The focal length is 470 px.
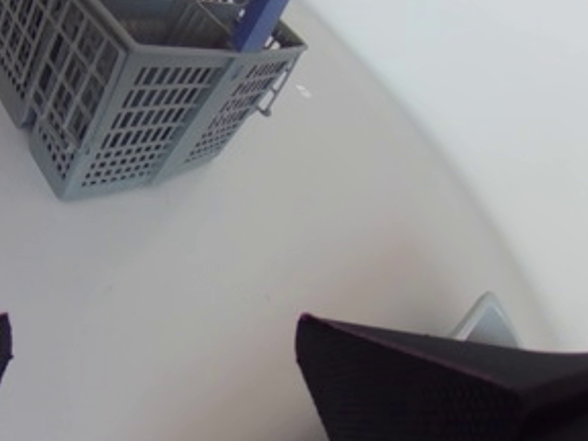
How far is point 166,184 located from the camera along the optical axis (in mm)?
310

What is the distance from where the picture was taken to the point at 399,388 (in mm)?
72

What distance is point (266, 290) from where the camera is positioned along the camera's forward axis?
0.312 meters

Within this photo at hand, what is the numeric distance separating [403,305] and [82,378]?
291 millimetres

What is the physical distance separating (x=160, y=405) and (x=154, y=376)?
0.016m

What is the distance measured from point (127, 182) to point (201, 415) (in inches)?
5.84

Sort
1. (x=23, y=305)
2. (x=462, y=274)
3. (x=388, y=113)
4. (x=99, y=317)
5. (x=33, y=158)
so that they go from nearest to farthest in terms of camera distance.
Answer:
(x=23, y=305) → (x=99, y=317) → (x=33, y=158) → (x=462, y=274) → (x=388, y=113)

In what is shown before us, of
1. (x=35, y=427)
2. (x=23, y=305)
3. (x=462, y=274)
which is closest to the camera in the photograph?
(x=35, y=427)

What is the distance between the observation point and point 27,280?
207mm

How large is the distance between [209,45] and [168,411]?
19.6 centimetres

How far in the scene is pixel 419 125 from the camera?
2.452 feet

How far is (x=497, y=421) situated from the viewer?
51 mm

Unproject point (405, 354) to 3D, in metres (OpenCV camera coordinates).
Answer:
(0.019, 0.021, 0.071)

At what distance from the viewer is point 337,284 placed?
366 millimetres

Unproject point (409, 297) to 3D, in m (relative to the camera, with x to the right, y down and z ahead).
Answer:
(0.110, 0.070, 0.423)

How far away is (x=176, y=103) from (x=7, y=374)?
16.3 centimetres

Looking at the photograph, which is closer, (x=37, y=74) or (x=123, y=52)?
(x=123, y=52)

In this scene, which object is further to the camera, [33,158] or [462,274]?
[462,274]

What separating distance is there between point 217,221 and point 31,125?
0.465 ft

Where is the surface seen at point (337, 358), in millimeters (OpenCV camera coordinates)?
(10, 27, 90)

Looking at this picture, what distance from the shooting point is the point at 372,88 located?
709mm

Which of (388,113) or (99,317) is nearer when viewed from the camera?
(99,317)

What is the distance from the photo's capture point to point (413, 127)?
718mm
